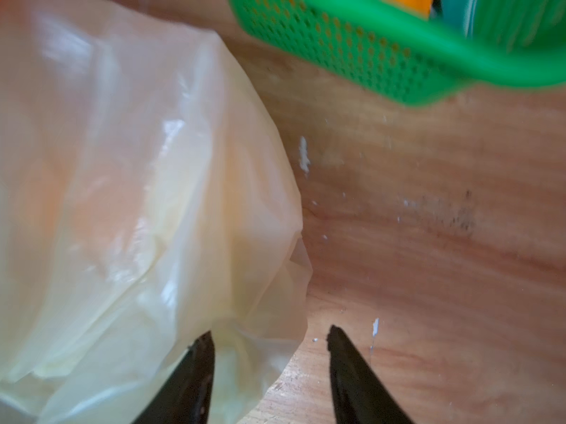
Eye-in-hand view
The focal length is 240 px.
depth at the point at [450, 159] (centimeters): 20.6
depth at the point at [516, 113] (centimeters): 21.1
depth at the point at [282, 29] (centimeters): 17.4
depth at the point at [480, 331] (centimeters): 19.4
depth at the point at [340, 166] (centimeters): 20.2
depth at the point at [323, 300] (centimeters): 19.2
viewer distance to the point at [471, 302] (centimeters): 19.6
